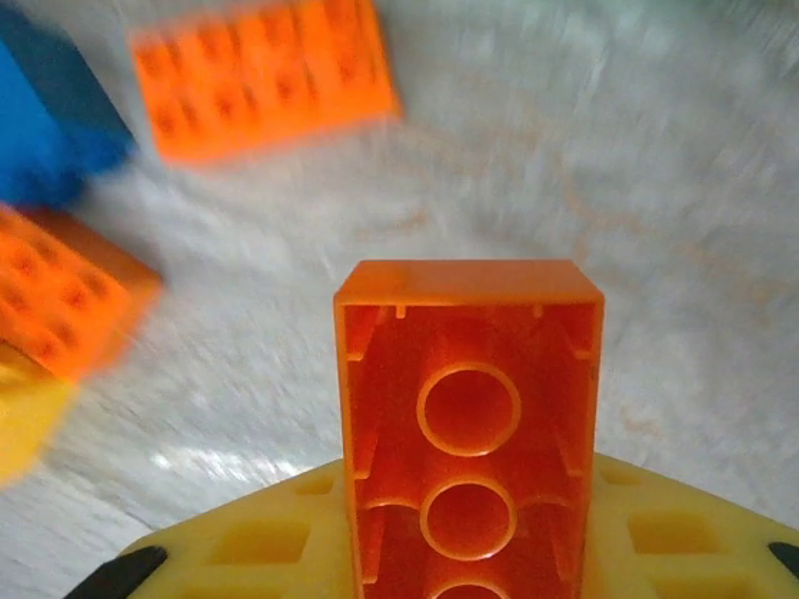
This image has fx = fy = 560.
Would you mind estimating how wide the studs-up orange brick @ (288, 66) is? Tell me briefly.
That'd be about 0.034 meters.
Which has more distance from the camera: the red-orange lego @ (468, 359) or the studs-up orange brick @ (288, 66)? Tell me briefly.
The studs-up orange brick lies farther out.
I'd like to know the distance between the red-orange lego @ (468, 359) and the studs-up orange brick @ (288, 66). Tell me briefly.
It comes to 0.103 meters.
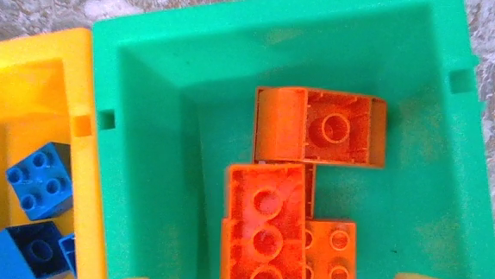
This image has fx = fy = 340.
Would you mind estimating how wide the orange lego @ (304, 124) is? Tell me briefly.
That'd be about 0.031 meters.
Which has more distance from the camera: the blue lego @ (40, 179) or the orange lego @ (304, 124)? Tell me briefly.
The blue lego lies farther out.
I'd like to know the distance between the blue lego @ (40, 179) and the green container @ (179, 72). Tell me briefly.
It comes to 0.102 meters.
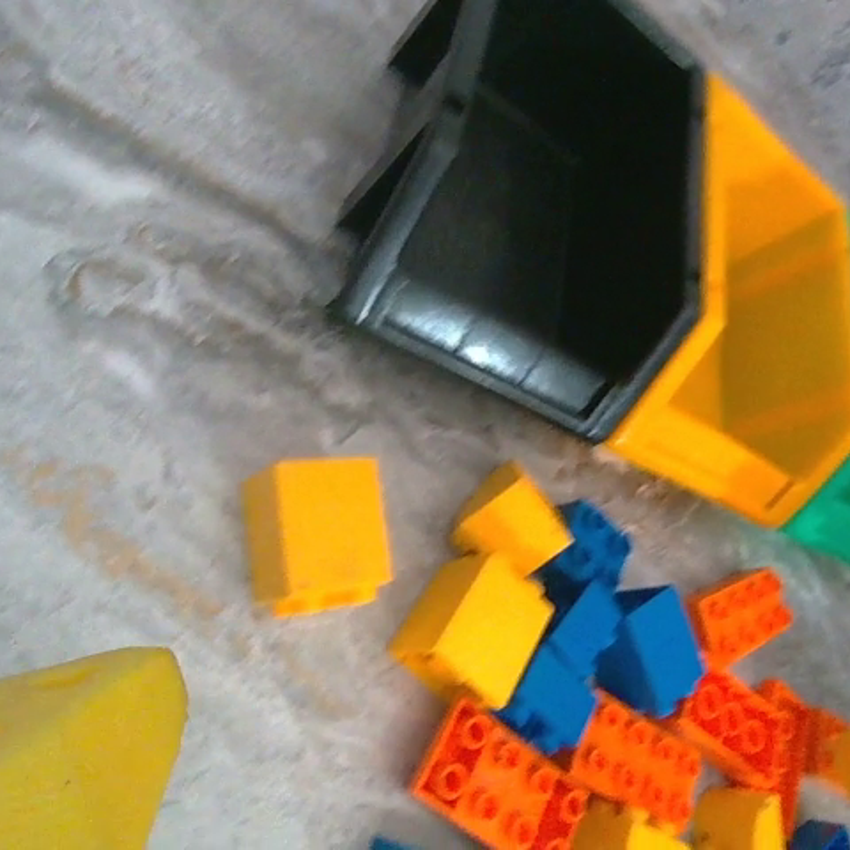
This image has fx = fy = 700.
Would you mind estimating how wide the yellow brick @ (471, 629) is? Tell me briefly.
That'd be about 0.041 meters.
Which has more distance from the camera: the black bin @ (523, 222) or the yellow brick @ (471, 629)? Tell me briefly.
The black bin lies farther out.
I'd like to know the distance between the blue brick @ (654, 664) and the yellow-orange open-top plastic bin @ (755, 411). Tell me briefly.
It comes to 0.161 meters.
